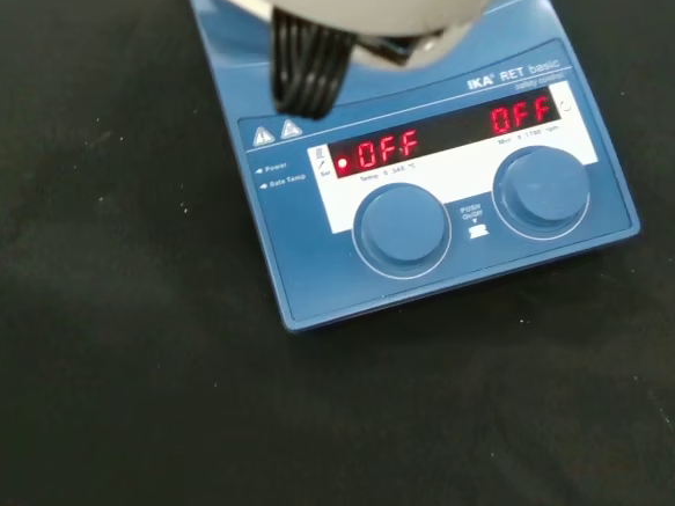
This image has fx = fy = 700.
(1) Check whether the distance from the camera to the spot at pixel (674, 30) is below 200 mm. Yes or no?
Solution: No
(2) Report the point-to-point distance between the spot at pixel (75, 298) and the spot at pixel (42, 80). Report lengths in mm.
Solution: Roughly 147 mm
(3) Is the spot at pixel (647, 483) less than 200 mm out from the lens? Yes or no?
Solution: No
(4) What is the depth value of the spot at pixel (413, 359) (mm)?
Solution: Roughly 300 mm
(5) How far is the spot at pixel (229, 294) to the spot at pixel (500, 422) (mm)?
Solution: Roughly 130 mm
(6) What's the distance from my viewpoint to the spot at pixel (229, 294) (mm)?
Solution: Roughly 321 mm
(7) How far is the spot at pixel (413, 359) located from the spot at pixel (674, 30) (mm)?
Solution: Roughly 240 mm
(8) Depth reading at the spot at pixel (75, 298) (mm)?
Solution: Roughly 324 mm
